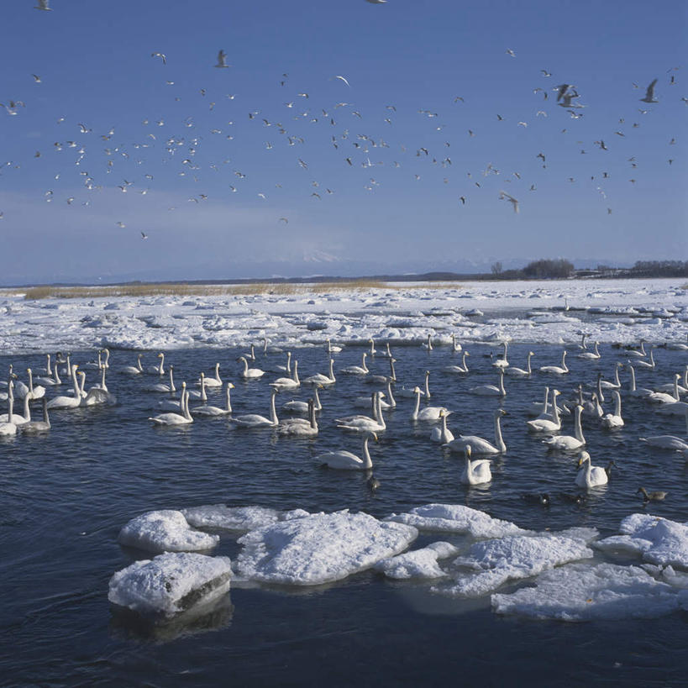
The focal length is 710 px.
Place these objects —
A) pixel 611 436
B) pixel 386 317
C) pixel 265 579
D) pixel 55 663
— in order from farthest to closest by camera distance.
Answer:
pixel 386 317, pixel 611 436, pixel 265 579, pixel 55 663

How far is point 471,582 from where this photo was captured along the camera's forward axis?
27.9 feet

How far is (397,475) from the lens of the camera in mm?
12977

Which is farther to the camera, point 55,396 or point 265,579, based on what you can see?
point 55,396

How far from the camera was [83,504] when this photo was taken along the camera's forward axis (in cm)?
1145

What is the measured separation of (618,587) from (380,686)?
333cm

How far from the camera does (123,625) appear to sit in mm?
7680

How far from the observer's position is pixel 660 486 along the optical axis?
12062mm

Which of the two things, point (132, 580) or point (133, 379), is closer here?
point (132, 580)

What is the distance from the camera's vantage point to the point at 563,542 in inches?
374

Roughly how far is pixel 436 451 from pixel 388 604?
6.74 m

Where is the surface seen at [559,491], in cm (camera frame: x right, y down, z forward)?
(360, 247, 1184)

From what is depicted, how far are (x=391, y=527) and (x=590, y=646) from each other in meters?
3.51

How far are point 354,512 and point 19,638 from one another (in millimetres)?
5139

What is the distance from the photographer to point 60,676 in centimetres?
674

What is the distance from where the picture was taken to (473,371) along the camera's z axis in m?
24.6

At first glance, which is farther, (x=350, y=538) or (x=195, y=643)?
(x=350, y=538)

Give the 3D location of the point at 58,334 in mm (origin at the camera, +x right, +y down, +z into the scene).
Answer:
(-14831, -480, 36875)

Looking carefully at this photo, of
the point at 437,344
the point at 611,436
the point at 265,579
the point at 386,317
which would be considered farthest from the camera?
the point at 386,317

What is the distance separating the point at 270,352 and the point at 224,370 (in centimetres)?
482

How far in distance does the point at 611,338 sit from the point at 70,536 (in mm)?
27149

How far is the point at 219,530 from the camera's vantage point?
33.8ft

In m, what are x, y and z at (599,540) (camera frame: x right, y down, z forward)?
(3.49, 2.69, 9.70)
